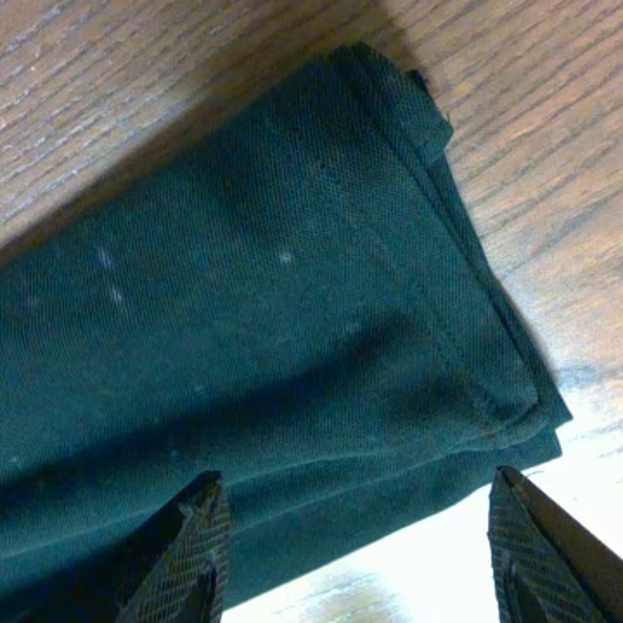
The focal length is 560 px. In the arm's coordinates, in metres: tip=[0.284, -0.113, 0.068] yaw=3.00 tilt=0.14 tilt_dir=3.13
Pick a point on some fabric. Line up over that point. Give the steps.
Fabric: pixel (258, 329)
Where the gripper would land: (320, 322)
Offset right in the picture ≈ -0.018 m
Offset up in the picture ≈ -0.002 m
Picture right, in the arm's axes = (cos(yaw), sin(yaw)) = (cos(3.00), sin(3.00)) = (-0.990, 0.141)
Picture up, in the arm's axes = (-sin(yaw), cos(yaw)) = (-0.141, -0.990)
Move = offset right * picture right + offset up * picture up = -0.018 * (-0.990, 0.141) + (-0.002) * (-0.141, -0.990) = (0.018, -0.001) m
New position = tip + move = (0.284, -0.113) + (0.018, -0.001) = (0.302, -0.114) m
Length of the move = sqrt(0.018^2 + (-0.001)^2) = 0.018 m
Lined up before the move (within 0.02 m)? 0.018 < 0.02, so yes
